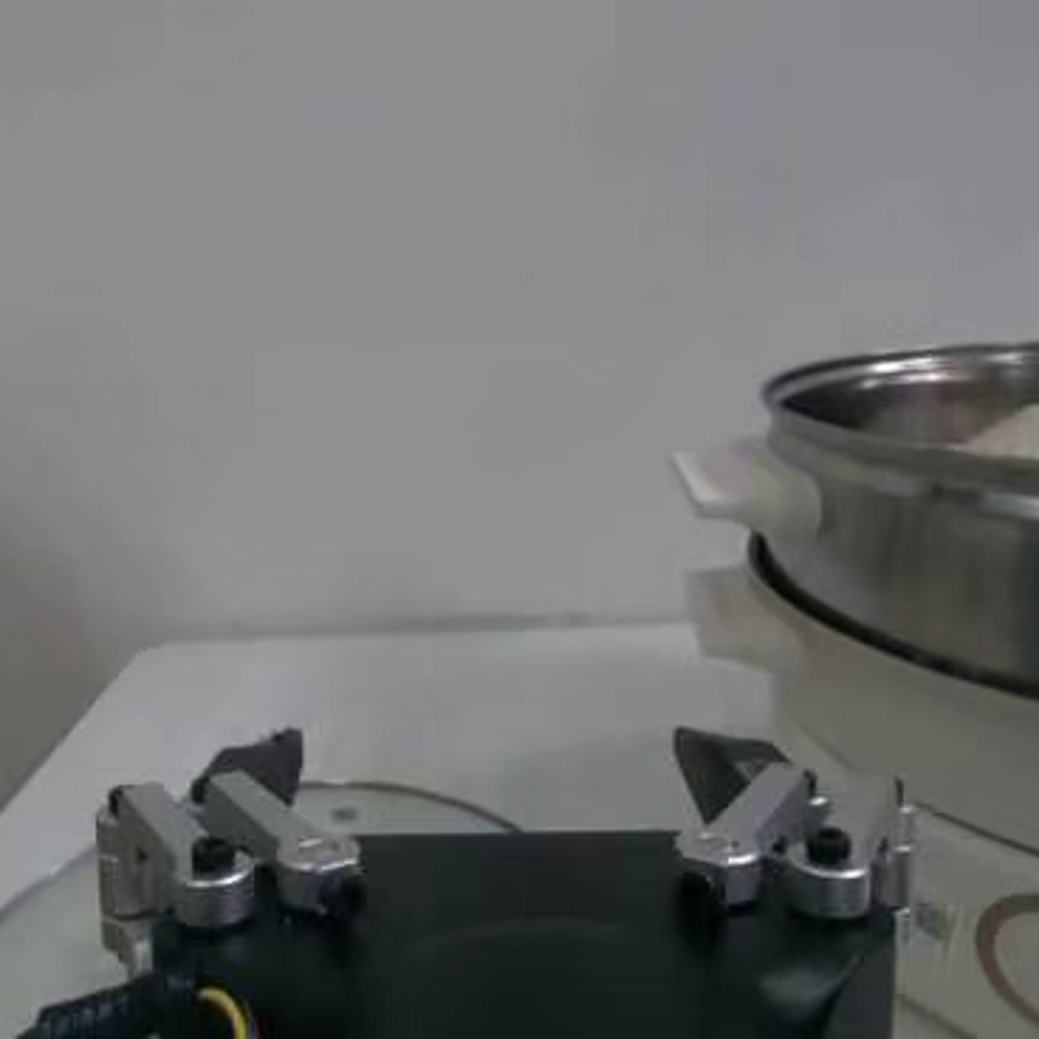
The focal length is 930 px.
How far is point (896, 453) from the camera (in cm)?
29.2
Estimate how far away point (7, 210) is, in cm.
65.5
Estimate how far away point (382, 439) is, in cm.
68.4
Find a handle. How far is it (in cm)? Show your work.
Location: (746, 484)
Endpoints: (684, 488), (814, 488)
Size in the image = 814 - 684 = 130 px
Real size ≈ 4.8 cm
Depth = focal length * real size / size in the image = 930 * 4.8 / 130 = 34.3 cm
